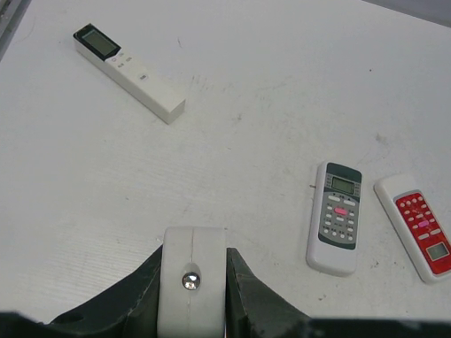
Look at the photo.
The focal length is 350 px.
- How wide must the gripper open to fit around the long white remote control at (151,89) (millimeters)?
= 34
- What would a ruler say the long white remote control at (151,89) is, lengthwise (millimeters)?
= 154
